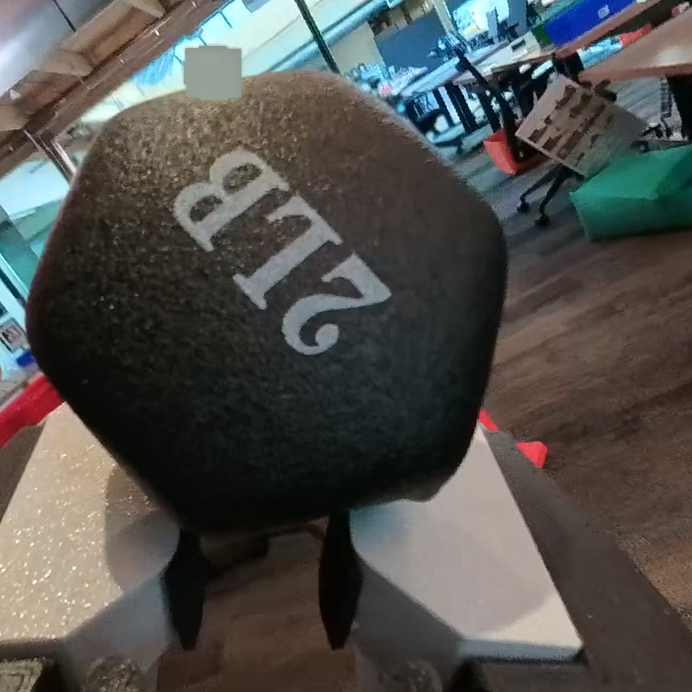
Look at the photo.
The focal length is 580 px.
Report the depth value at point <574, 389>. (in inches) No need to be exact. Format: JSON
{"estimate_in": 76}

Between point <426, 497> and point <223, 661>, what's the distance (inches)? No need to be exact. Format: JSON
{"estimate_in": 71}

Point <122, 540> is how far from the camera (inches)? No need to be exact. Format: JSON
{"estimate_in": 3}

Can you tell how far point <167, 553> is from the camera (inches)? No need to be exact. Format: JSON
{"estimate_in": 3}

